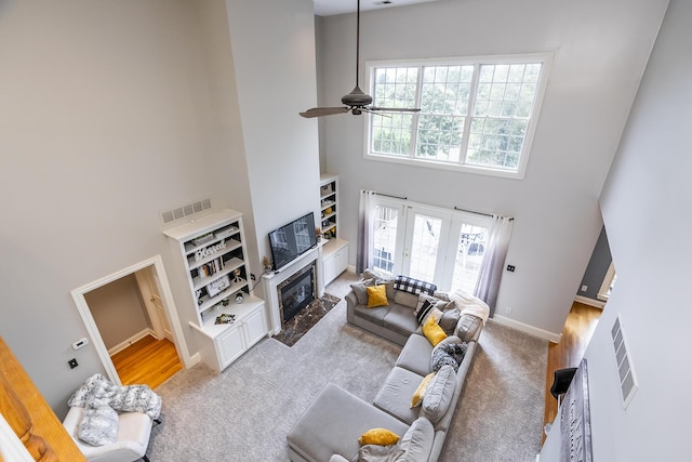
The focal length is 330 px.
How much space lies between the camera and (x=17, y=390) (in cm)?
129

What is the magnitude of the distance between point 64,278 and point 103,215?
850 mm

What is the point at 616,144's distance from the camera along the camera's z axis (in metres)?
4.57

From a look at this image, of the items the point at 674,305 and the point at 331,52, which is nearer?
the point at 674,305

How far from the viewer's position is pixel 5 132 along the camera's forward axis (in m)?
3.24

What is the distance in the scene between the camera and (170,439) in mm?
4395

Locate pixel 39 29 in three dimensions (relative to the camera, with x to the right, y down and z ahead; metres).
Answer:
(-3.09, -2.02, 3.28)

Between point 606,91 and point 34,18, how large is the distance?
6.77 meters

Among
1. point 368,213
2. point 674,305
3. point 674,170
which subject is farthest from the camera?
point 368,213

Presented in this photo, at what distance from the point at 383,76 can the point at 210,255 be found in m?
4.61

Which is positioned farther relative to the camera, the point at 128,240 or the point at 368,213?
the point at 368,213

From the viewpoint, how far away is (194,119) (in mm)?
4711

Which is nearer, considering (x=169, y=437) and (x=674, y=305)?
(x=674, y=305)

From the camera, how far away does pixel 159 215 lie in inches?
183

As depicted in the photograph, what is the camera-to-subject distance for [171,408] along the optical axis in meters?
4.82

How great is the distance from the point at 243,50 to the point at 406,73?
3.04 m

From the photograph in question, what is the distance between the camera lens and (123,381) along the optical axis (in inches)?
209

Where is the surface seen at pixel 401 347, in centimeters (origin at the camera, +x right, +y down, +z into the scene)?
(101, 212, 591)

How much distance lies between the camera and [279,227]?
19.0 ft

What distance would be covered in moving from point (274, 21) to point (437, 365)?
17.9 feet

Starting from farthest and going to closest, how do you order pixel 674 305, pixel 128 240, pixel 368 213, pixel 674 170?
1. pixel 368 213
2. pixel 128 240
3. pixel 674 170
4. pixel 674 305

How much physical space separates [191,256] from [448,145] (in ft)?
15.9

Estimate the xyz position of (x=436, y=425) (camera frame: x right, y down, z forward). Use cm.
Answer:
(108, 232, 388)
